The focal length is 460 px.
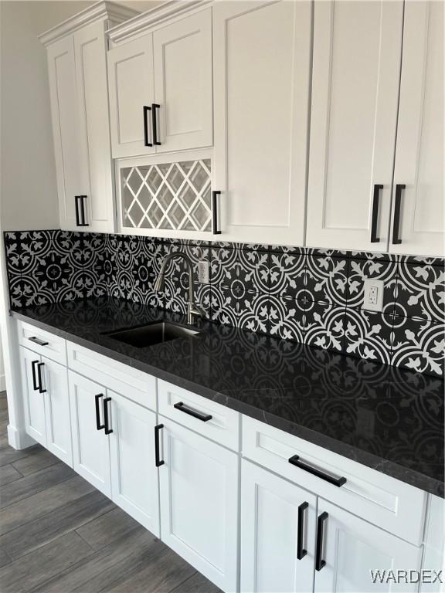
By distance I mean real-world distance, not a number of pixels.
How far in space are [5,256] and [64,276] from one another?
0.39m

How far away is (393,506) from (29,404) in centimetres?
229

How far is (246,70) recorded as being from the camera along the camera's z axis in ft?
5.44

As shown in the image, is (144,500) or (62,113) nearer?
(144,500)

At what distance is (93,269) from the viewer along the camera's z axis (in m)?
3.05

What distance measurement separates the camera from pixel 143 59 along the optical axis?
6.76 ft

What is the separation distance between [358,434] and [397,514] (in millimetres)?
209

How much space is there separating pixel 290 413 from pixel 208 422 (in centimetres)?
37

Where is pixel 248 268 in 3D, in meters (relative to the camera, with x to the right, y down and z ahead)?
(0.12, -0.13, 2.17)

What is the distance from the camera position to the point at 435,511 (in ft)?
3.51

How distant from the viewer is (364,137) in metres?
1.38

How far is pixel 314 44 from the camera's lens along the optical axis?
145 centimetres

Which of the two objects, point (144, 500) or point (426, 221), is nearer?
point (426, 221)

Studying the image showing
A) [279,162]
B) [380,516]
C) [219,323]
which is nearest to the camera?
[380,516]

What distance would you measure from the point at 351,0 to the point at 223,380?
1255 mm

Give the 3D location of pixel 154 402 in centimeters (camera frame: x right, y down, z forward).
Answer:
(-27, 42, 183)

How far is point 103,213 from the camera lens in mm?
2480

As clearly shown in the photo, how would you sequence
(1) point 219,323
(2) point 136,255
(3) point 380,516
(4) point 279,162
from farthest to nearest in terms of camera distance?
(2) point 136,255, (1) point 219,323, (4) point 279,162, (3) point 380,516

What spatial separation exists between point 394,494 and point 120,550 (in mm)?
1433

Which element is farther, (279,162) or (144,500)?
(144,500)

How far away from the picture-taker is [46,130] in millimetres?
2715

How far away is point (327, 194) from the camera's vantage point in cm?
150

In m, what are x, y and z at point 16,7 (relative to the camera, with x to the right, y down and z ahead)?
(-1.14, -1.60, 2.54)
